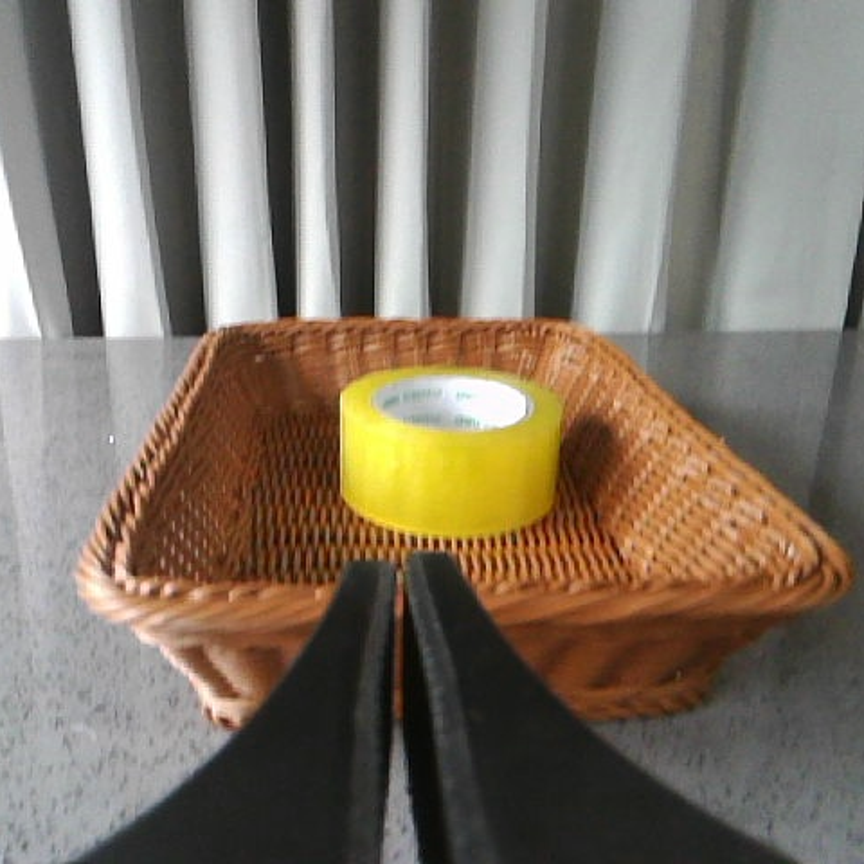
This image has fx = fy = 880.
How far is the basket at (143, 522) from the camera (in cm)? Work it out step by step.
Actual size ≈ 24.9 cm
Edges: (97, 526), (804, 512)
Apparent size = √((804 - 97)² + (526 - 512)²) = 707 px
Distance = focal length × actual size / apparent size = 880 × 24.9 / 707 = 31.0 cm
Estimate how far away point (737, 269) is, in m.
0.818
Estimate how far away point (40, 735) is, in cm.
30.6
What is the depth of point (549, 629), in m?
0.267
